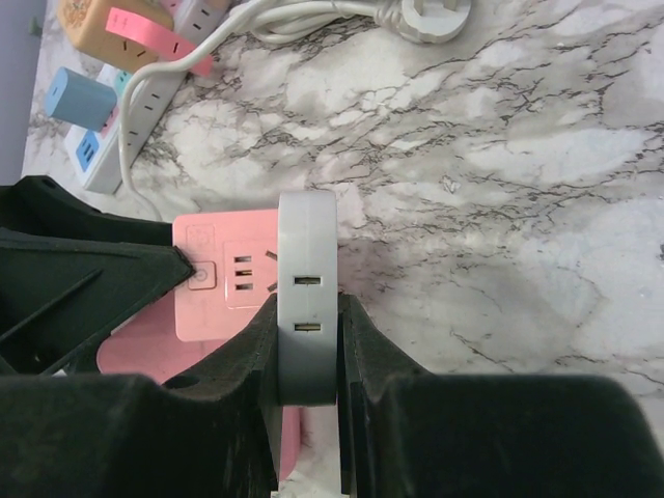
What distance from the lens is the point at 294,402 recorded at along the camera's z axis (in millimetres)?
115

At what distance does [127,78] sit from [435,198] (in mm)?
306

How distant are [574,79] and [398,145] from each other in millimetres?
92

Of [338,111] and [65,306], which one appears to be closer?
[65,306]

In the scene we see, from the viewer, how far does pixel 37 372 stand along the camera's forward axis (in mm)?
169

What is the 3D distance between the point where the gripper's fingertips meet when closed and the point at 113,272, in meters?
0.093

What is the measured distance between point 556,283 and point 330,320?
0.426 ft

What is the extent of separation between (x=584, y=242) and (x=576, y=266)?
0.037ft

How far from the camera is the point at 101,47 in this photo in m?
0.304

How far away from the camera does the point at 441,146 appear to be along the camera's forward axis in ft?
0.737

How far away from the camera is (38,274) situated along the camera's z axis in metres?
0.170

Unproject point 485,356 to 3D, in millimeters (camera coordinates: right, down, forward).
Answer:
(75, 52, 202)

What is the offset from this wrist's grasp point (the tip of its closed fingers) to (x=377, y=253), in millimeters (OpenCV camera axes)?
(31, -18, 92)

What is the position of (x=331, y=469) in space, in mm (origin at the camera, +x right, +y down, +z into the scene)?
(-2, 132, 245)

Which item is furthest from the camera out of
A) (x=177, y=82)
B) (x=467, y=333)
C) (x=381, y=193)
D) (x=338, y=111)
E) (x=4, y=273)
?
(x=177, y=82)

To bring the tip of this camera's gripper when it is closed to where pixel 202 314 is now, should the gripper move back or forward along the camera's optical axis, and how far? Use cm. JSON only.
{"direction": "forward", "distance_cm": 3.2}

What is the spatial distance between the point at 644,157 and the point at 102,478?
0.216 metres

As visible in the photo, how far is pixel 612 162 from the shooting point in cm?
17.9

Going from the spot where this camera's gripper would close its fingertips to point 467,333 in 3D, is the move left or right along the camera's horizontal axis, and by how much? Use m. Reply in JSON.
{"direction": "right", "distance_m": 0.074}

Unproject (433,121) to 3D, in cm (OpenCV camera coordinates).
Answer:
(5.5, -7.3, 22.9)

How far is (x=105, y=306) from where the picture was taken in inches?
6.87

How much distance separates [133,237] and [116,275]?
75 millimetres

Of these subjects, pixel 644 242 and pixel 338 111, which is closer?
pixel 644 242

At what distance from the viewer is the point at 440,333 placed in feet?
0.709

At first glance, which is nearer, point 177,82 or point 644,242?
point 644,242

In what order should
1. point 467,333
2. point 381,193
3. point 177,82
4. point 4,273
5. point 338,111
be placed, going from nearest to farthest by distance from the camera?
1. point 4,273
2. point 467,333
3. point 381,193
4. point 338,111
5. point 177,82

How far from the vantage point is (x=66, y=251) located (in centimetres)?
16.9
